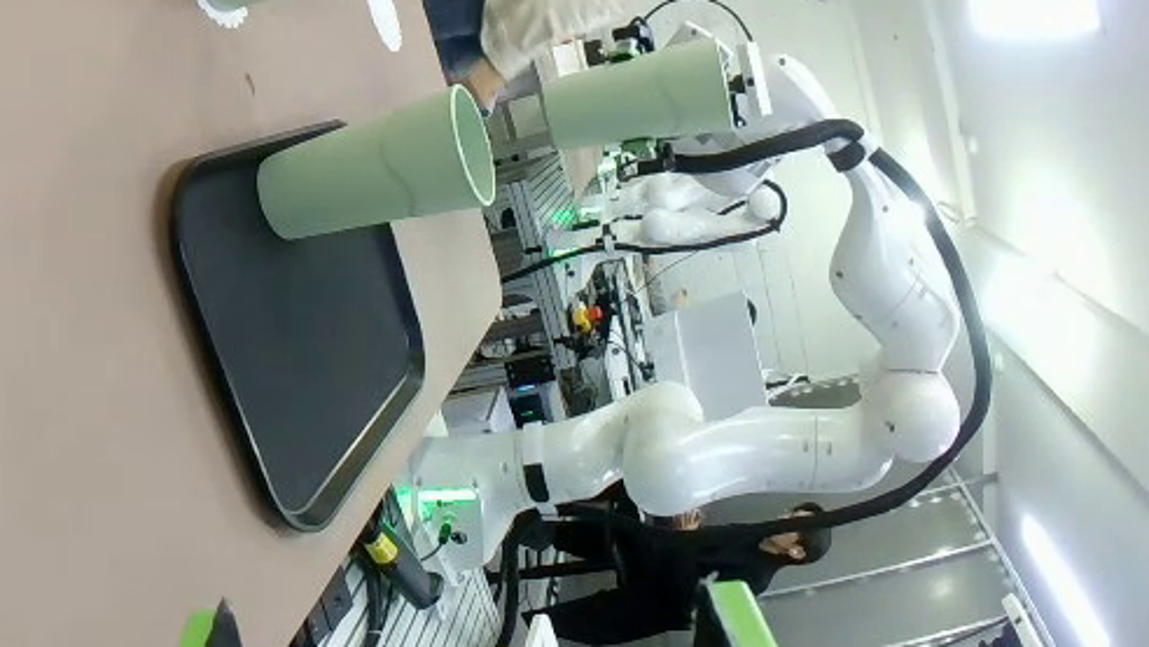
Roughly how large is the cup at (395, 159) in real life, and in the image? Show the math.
True size: about 17.1 cm
Edges: (259, 183), (489, 143)
Apparent size = sqrt((489 - 259)^2 + (183 - 143)^2) = 233 px
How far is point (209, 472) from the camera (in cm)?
48.3
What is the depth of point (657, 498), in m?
1.007
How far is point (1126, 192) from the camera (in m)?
2.285
